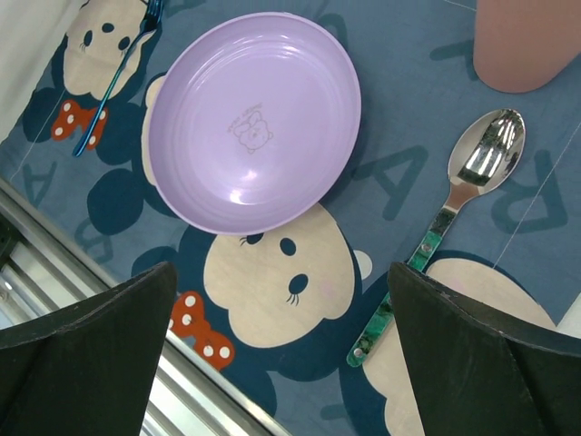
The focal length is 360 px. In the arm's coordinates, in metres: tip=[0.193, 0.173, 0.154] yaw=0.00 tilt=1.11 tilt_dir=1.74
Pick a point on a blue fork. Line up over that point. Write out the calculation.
Blue fork: at (152, 18)
Spot straight below the gripper: (340, 282)
Offset right in the image ≈ -0.200 m
Offset up in the image ≈ 0.286 m
Image right, in the arm's axes = (cos(yaw), sin(yaw)) = (cos(0.00), sin(0.00)) = (1.000, 0.000)
Image up, in the arm's axes = (-sin(yaw), cos(yaw)) = (0.000, 1.000)
Move = offset right · image right + offset up · image up = -0.200 · (1.000, 0.000) + 0.286 · (0.000, 1.000) = (-0.200, 0.286) m
Goal = tip + move = (0.193, 0.173) + (-0.200, 0.286) = (-0.007, 0.459) m
Distance to move = √((-0.200)² + 0.286²) = 0.349 m
Lined up before moving (within 0.02 m)? 0.349 ≥ 0.02, so no
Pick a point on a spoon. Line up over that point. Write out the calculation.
Spoon: at (485, 156)
Spot straight below the gripper: (340, 282)
Offset right in the image ≈ 0.106 m
Offset up in the image ≈ 0.083 m
Image right, in the arm's axes = (cos(yaw), sin(yaw)) = (cos(0.00), sin(0.00)) = (1.000, 0.000)
Image up, in the arm's axes = (-sin(yaw), cos(yaw)) = (0.000, 1.000)
Move = offset right · image right + offset up · image up = 0.106 · (1.000, 0.000) + 0.083 · (0.000, 1.000) = (0.106, 0.083) m
Goal = tip + move = (0.193, 0.173) + (0.106, 0.083) = (0.299, 0.256) m
Distance to move = √(0.106² + 0.083²) = 0.135 m
Lined up before moving (within 0.02 m)? 0.135 ≥ 0.02, so no
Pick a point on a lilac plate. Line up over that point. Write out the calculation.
Lilac plate: at (257, 113)
Spot straight below the gripper: (340, 282)
Offset right in the image ≈ -0.071 m
Offset up in the image ≈ 0.151 m
Image right, in the arm's axes = (cos(yaw), sin(yaw)) = (cos(0.00), sin(0.00)) = (1.000, 0.000)
Image up, in the arm's axes = (-sin(yaw), cos(yaw)) = (0.000, 1.000)
Move = offset right · image right + offset up · image up = -0.071 · (1.000, 0.000) + 0.151 · (0.000, 1.000) = (-0.071, 0.151) m
Goal = tip + move = (0.193, 0.173) + (-0.071, 0.151) = (0.122, 0.324) m
Distance to move = √((-0.071)² + 0.151²) = 0.167 m
Lined up before moving (within 0.02 m)? 0.167 ≥ 0.02, so no
